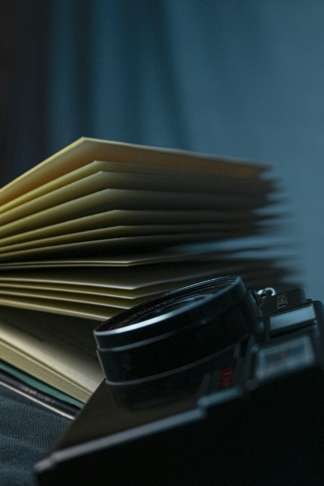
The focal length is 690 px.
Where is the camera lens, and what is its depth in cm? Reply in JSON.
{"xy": [176, 329], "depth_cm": 21.8}
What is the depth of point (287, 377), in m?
0.189
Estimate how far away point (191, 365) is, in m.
0.218
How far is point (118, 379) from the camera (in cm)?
22.8
